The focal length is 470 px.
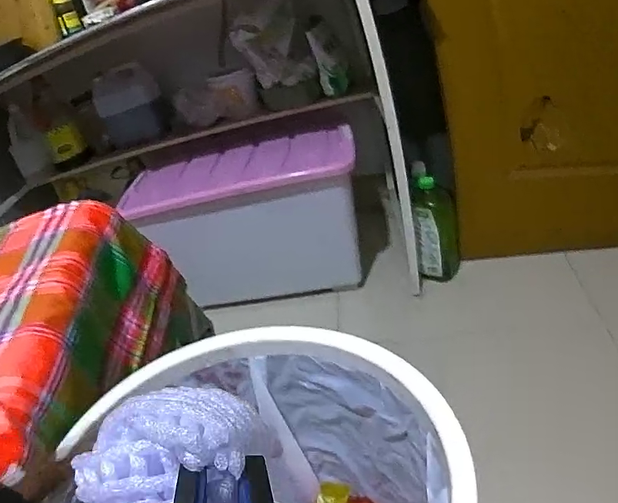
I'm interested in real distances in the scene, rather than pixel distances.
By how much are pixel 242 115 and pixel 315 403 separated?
0.95 metres

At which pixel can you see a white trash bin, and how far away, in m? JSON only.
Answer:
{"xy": [297, 341], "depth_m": 0.294}

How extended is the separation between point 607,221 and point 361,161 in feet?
2.29

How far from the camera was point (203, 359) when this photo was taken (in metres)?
0.30

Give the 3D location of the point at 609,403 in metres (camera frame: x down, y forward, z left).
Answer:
(0.232, 0.708, -0.563)

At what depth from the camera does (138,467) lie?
11.8 centimetres

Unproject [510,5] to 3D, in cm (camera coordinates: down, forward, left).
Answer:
(-50.8, 80.1, -42.1)

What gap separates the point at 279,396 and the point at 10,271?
0.28 metres

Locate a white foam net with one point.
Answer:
[159,444]

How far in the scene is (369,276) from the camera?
1.15 m

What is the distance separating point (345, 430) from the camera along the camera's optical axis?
0.31 meters

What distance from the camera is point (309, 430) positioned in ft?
1.07

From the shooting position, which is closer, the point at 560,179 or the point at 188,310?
the point at 188,310

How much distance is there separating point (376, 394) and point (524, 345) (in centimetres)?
71.8

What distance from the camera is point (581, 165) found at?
3.151ft

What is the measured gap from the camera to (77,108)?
1164 millimetres

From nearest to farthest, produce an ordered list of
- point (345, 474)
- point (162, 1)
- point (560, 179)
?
1. point (345, 474)
2. point (162, 1)
3. point (560, 179)

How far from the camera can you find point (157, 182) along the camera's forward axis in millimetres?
1097

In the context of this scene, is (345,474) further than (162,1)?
No
